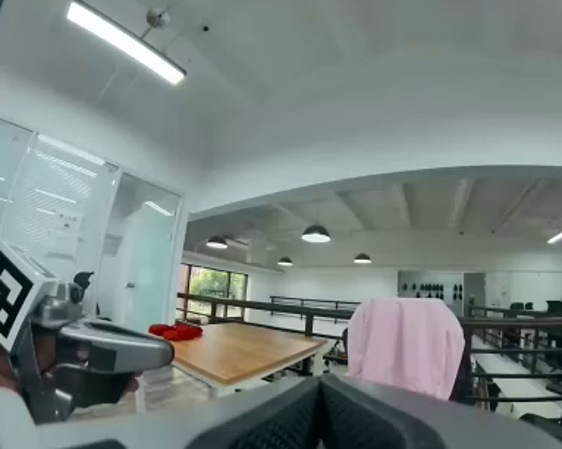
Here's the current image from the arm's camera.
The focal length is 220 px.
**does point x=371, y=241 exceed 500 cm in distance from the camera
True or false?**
True.

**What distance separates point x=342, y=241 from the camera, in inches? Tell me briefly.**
The range from the camera to point x=342, y=241 is 298.9 in.

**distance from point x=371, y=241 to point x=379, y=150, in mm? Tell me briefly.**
Taking depth into account, point x=371, y=241 and point x=379, y=150 are 5780 mm apart.

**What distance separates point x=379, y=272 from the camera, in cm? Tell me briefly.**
Point x=379, y=272 sits 678.5 cm from the camera.

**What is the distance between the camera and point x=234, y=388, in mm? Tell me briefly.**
The distance between the lens and point x=234, y=388 is 776 mm.

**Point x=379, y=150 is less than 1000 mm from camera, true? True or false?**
False.

